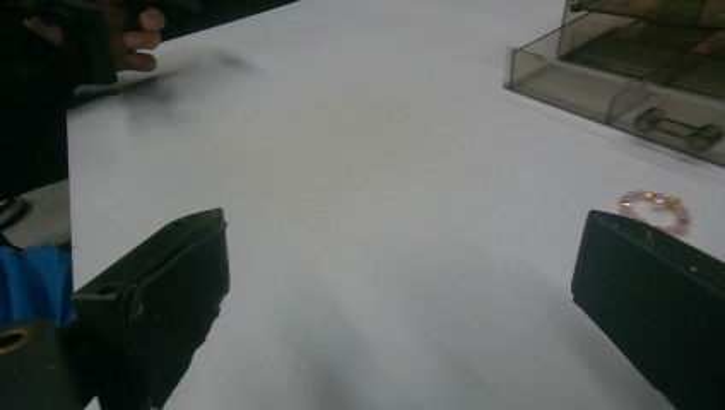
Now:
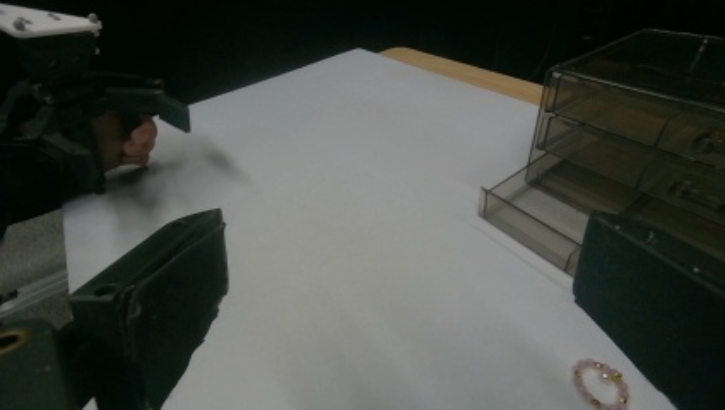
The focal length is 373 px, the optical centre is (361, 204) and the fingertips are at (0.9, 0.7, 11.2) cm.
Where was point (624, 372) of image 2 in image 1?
[683, 198]
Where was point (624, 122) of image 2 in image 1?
out of view
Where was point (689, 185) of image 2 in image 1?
out of view
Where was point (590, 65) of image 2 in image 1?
out of view
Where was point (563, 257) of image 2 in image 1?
[602, 112]
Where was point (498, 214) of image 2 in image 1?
[526, 84]
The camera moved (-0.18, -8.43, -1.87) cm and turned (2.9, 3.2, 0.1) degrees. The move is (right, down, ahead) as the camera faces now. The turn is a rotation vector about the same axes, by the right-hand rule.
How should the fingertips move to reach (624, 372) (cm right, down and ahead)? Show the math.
Same point in image 1: (683, 198)
Lens distortion: small
Corrected for the turn = (683, 198) rotated by (-2.9, -3.2, -0.1) degrees = (648, 216)
Parallax in y = 216 - 372 = -156 px
Pixels from centre = 216 - 204 = 12 px
Depth = (focal length * move down - pixels from centre * move ahead) / parallax = (373 * (-8.43) - 12 * (-1.87)) / (-156) = (-3144.39 - (-22.44)) / (-156) = -3121.95 / (-156) = 20.0 cm
Right of the camera = (x - centre x) * depth / focal length = (624 - 361) * 20.0 / 373 = 14.1 cm
Down from the camera = (y - centre y) * depth / focal length = (372 - 204) * 20.0 / 373 = 9.0 cm
Offset = (right, down, depth) - fingertips = (14.1, 9.0, 20.0) - (0.9, 0.7, 11.2) = (13.2, 8.3, 8.8) cm
Between the fingers? no
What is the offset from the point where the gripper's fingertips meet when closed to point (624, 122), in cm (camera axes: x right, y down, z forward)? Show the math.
Same point in image 1: out of view, so can't triangulate
Depth by eye ~ 24.5 cm
Right of the camera ~ 17.5 cm
Down from the camera ~ -5.5 cm
Offset = (right, down, depth) - fingertips = (17.5, -5.5, 24.5) - (0.9, 0.7, 11.2) = (16.6, -6.2, 13.3) cm
Between the fingers? no
